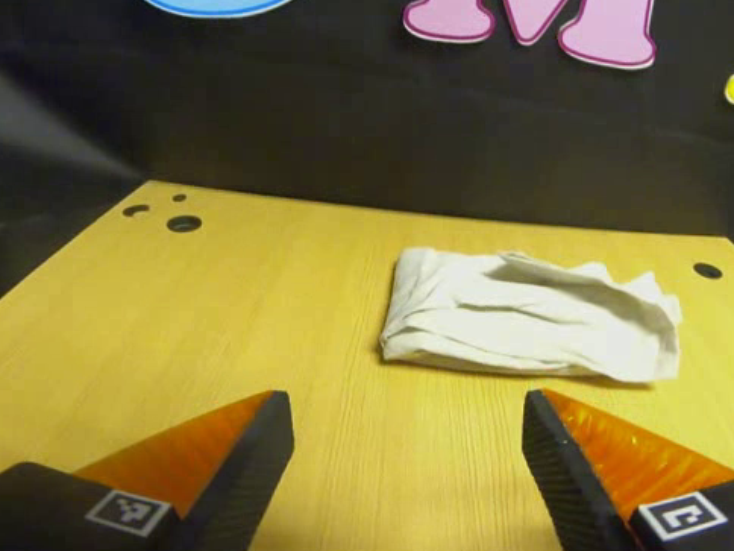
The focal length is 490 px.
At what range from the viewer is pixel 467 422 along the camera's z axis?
0.41 metres

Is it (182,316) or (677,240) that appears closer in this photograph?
(182,316)

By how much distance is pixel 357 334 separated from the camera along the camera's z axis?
1.683ft

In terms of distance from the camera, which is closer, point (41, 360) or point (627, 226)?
point (41, 360)

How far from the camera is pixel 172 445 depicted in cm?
11.7

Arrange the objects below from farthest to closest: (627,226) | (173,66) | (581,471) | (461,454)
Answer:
(627,226) > (173,66) > (461,454) > (581,471)

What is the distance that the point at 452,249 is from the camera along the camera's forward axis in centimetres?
68.6

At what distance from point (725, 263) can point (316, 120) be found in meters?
0.74

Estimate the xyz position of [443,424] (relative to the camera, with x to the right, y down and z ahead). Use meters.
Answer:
(0.063, 0.151, 0.407)

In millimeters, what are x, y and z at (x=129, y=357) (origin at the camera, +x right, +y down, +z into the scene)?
(-235, 102, 440)

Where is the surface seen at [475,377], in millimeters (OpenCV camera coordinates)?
(104, 117, 464)

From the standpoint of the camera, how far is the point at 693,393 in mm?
419

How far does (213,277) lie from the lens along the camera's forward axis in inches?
22.89

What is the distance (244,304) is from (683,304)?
57.2 centimetres

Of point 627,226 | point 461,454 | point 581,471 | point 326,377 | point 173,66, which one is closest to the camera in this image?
point 581,471

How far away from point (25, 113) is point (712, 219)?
1.25 m

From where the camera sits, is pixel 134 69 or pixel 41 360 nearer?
pixel 41 360

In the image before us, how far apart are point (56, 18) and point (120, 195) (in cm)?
37.7

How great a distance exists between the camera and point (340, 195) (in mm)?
761

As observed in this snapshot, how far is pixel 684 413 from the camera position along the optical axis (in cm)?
39.4

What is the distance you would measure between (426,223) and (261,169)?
28.0 centimetres

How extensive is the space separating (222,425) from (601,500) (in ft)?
0.33

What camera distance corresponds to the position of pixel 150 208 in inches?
28.66
